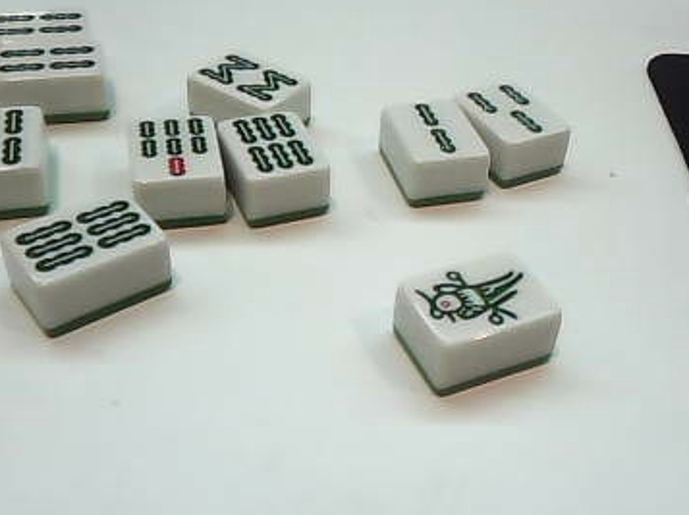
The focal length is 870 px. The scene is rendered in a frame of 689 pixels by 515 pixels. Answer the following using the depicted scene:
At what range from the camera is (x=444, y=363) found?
25.9cm

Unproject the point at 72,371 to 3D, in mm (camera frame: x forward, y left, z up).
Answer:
(269, 82, -34)

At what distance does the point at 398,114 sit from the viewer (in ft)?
1.160

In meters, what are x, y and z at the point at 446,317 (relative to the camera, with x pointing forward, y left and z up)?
(0.263, -0.031, -0.018)

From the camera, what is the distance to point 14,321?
0.933ft

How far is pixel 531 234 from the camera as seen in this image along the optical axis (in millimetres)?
331

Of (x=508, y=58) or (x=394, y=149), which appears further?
(x=508, y=58)

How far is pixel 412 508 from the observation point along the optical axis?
23.7cm

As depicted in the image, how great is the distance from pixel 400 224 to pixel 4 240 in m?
0.138

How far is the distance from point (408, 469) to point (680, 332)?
112 millimetres

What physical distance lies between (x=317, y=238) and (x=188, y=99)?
0.324 ft

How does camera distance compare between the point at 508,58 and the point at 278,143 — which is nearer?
the point at 278,143

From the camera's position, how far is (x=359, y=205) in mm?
340

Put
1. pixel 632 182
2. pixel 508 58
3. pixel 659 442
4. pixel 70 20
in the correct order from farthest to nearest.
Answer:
pixel 508 58, pixel 70 20, pixel 632 182, pixel 659 442

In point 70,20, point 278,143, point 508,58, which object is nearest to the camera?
point 278,143

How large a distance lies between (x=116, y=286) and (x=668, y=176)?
0.752ft

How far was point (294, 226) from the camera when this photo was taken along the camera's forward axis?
32.8 cm

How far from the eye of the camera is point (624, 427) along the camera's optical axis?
0.858 feet

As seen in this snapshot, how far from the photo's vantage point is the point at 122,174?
0.350 m

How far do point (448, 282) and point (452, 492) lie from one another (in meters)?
0.066

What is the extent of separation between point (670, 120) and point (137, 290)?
0.837ft

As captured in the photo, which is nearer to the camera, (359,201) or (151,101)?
(359,201)

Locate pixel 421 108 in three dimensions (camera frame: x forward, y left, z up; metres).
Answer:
(0.358, -0.032, 0.061)
